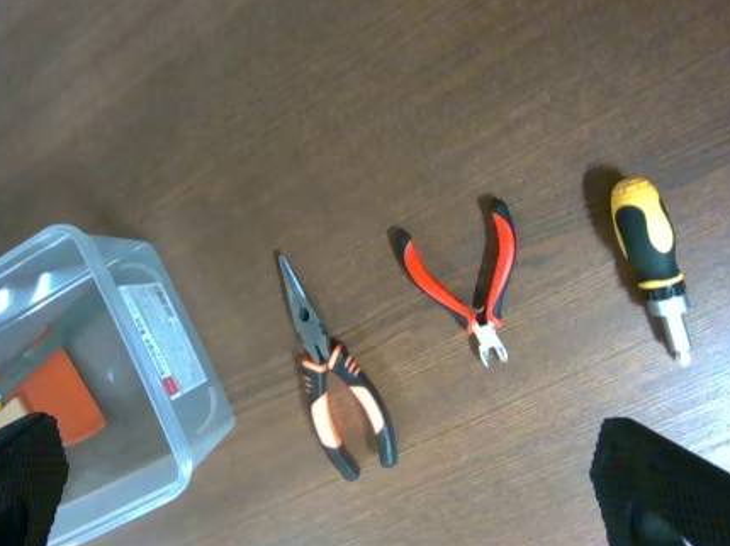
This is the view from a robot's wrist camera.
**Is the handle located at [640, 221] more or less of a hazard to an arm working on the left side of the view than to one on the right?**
less

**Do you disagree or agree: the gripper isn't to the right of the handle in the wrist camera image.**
agree

